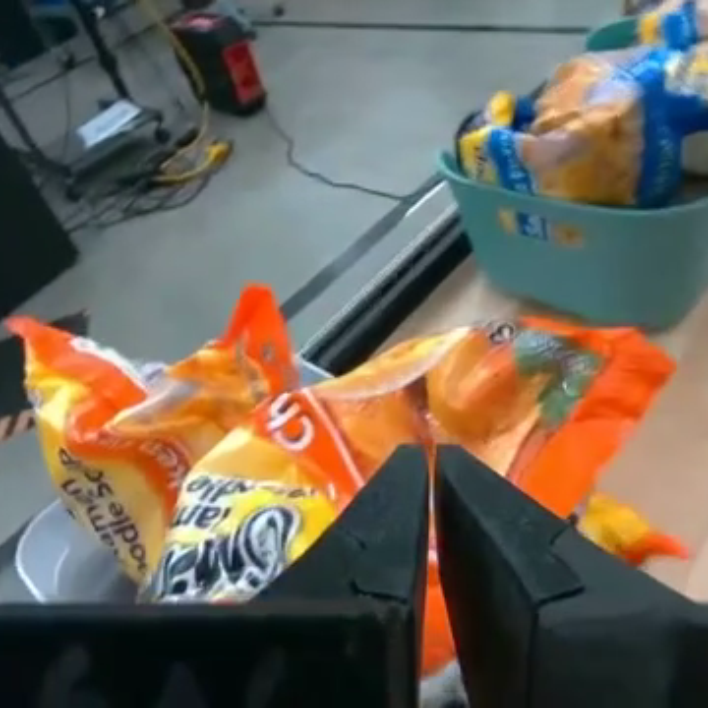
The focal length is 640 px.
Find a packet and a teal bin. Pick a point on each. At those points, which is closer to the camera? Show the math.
Packet: at (132, 419), depth ≈ 19.3 cm
Teal bin: at (626, 278), depth ≈ 28.6 cm
Comparison: 19.3 < 28.6
Closer to the camera: packet
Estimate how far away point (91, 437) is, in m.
0.196
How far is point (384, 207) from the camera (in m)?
2.115
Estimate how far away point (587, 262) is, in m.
0.290
